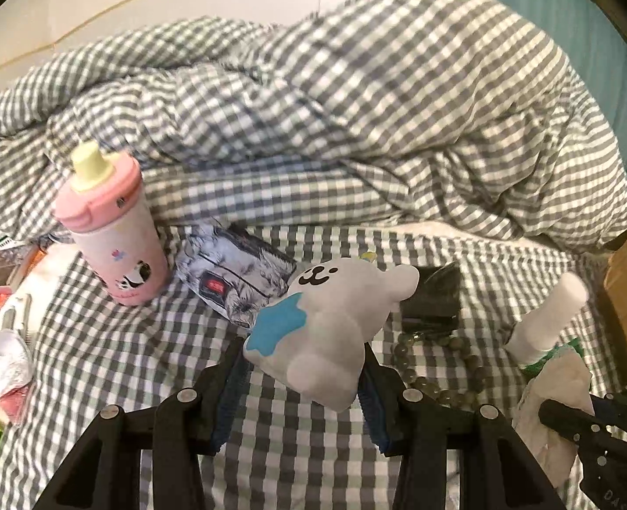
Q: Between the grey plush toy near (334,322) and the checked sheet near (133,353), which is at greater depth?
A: Comparing how far the grey plush toy near (334,322) and the checked sheet near (133,353) are from the camera, the farther is the checked sheet.
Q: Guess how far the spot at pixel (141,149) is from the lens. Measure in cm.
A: Along the camera's viewing axis, the spot at pixel (141,149) is 23.7 cm out.
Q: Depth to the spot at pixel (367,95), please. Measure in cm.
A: Relative to the camera, the spot at pixel (367,95) sits at a depth of 21.7 cm.
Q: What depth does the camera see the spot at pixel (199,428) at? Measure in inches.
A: Relative to the camera, the spot at pixel (199,428) sits at a depth of 2.3 in.
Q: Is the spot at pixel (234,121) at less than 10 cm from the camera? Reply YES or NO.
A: NO
